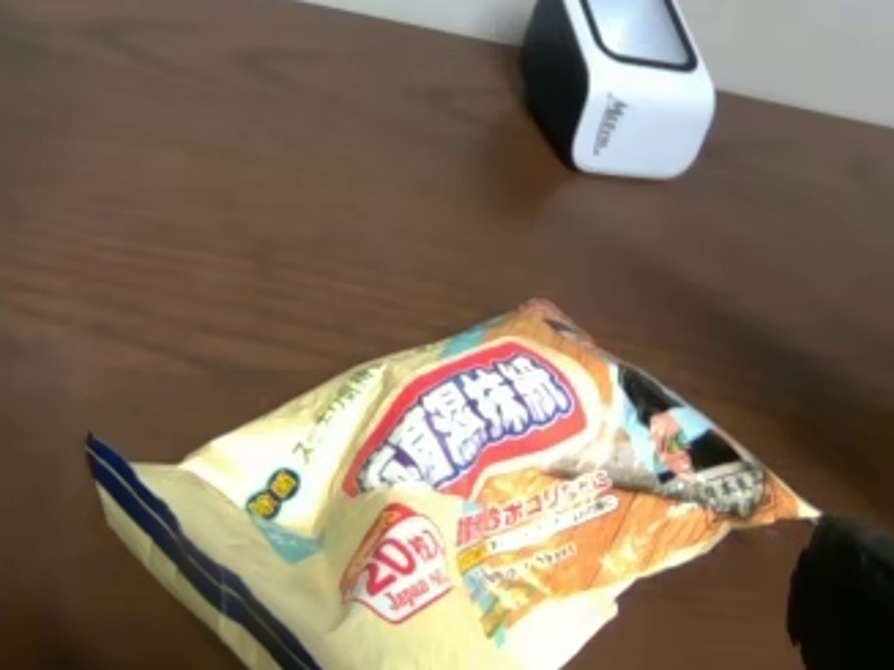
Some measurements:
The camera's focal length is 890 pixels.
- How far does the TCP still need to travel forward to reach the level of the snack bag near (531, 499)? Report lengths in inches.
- 4.8 in
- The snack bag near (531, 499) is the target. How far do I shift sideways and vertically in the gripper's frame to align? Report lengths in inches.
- 1.9 in right and 3.9 in down
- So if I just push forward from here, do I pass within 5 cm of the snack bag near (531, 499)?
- no
